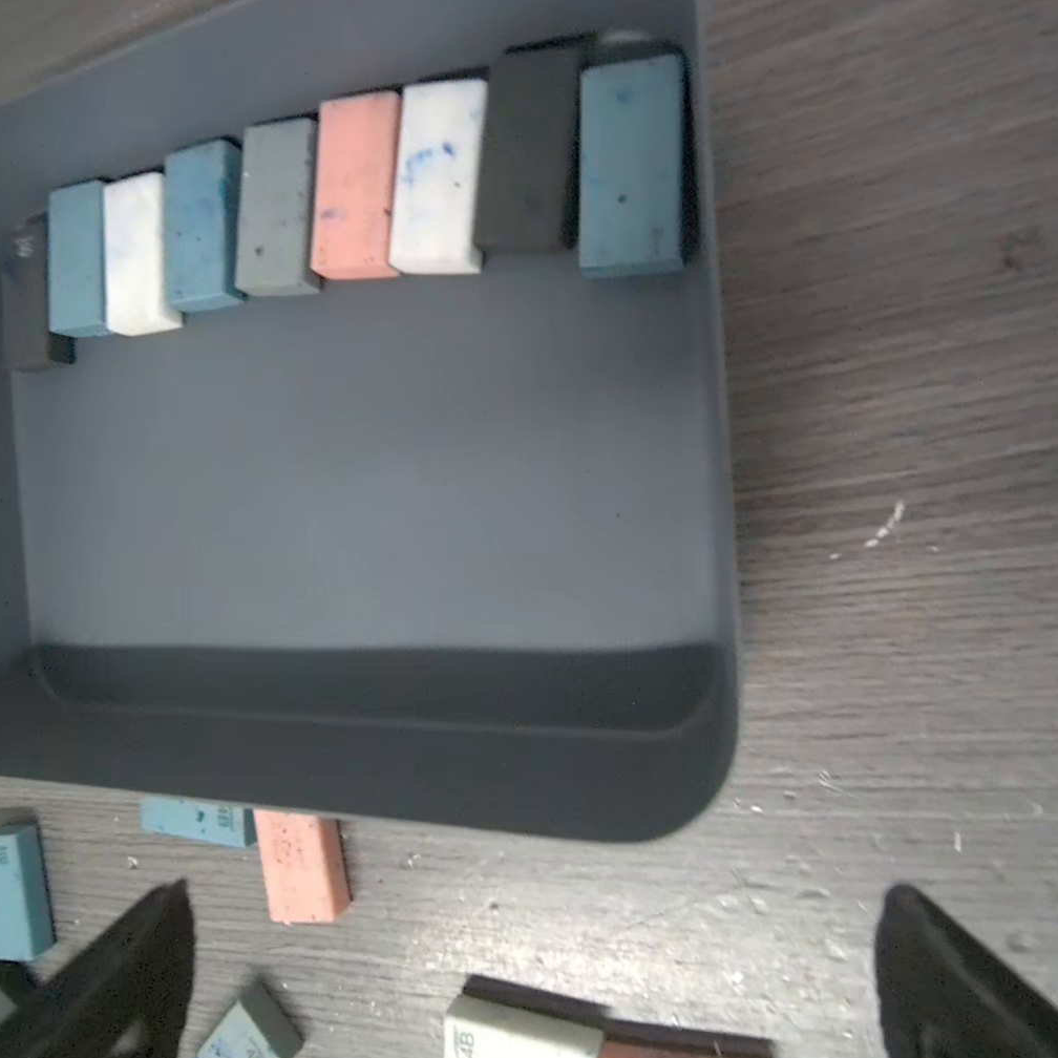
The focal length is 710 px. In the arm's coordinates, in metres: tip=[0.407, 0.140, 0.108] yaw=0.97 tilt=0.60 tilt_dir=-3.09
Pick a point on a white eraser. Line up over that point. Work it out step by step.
White eraser: pixel (438, 106)
Where the gripper would land: (691, 737)
Error right in the picture ≈ -0.066 m
Error up in the picture ≈ 0.153 m
Picture right, in the arm's axes = (cos(yaw), sin(yaw)) = (cos(0.97), sin(0.97)) = (0.565, 0.825)
Picture up, in the arm's axes = (-sin(yaw), cos(yaw)) = (-0.825, 0.565)
Move = error right × picture right + error up × picture up = -0.066 × (0.565, 0.825) + 0.153 × (-0.825, 0.565) = (-0.164, 0.032) m
Goal = tip + move = (0.407, 0.140) + (-0.164, 0.032) = (0.243, 0.172) m
Length of the move = √((-0.164)² + 0.032²) = 0.167 m
Already lined up (within 0.02 m)? 0.167 ≥ 0.02, so no
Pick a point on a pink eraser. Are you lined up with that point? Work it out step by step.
Pink eraser: pixel (361, 120)
Where the gripper would land: (691, 737)
Error right in the picture ≈ -0.089 m
Error up in the picture ≈ 0.153 m
Picture right, in the arm's axes = (cos(yaw), sin(yaw)) = (cos(0.97), sin(0.97)) = (0.565, 0.825)
Picture up, in the arm's axes = (-sin(yaw), cos(yaw)) = (-0.825, 0.565)
Move = error right × picture right + error up × picture up = -0.089 × (0.565, 0.825) + 0.153 × (-0.825, 0.565) = (-0.177, 0.013) m
Goal = tip + move = (0.407, 0.140) + (-0.177, 0.013) = (0.230, 0.153) m
Length of the move = √((-0.177)² + 0.013²) = 0.177 m
Lined up (within 0.02 m)? 0.177 ≥ 0.02, so no
